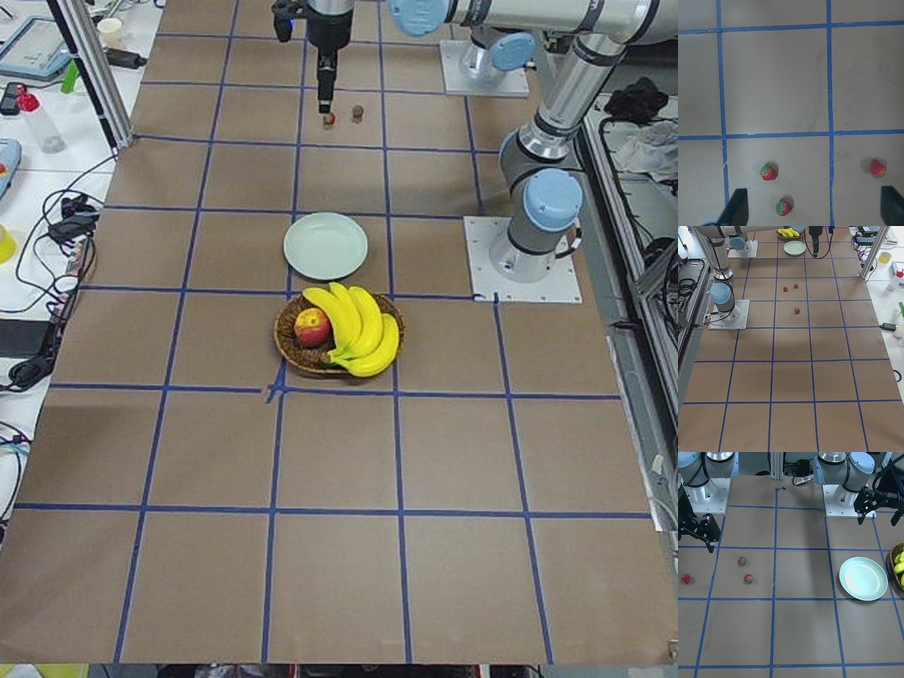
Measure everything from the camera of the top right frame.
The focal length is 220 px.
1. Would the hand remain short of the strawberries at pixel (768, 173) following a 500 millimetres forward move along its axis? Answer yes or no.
No
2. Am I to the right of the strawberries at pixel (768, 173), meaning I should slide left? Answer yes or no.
Yes
